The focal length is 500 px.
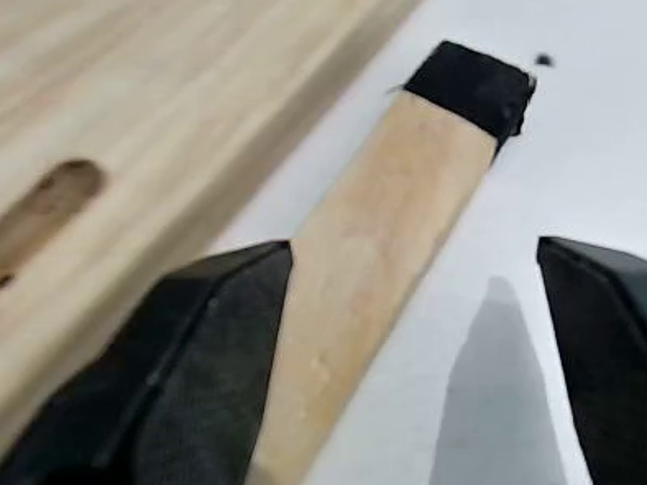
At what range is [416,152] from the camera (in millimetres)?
112

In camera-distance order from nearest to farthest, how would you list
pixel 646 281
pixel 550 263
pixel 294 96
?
pixel 646 281 → pixel 550 263 → pixel 294 96

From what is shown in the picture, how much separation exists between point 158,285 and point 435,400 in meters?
0.059

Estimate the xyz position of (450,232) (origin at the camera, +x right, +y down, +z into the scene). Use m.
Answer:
(0.030, -0.002, 0.115)

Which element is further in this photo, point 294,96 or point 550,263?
point 294,96

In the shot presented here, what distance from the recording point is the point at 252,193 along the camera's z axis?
0.398 ft

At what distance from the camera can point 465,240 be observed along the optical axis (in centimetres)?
11.3

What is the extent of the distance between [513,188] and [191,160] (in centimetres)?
7.3

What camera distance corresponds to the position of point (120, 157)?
0.358ft

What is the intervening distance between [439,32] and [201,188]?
3.10 inches

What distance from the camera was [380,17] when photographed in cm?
12.5

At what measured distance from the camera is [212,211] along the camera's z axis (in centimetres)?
11.2

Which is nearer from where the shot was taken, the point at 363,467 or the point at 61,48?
the point at 363,467

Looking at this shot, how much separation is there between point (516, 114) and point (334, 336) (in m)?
0.068

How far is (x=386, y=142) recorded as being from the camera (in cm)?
11.3

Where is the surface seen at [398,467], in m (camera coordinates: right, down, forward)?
(0.015, 0.044, 0.097)

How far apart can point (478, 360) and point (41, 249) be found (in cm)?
8.9

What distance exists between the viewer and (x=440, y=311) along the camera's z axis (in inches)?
4.25

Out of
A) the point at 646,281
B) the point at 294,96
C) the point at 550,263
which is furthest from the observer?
the point at 294,96

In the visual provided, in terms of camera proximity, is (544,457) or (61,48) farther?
(61,48)

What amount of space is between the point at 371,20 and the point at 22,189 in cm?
8.5

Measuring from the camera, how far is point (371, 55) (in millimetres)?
132

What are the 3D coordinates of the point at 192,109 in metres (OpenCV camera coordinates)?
(-0.028, -0.029, 0.112)
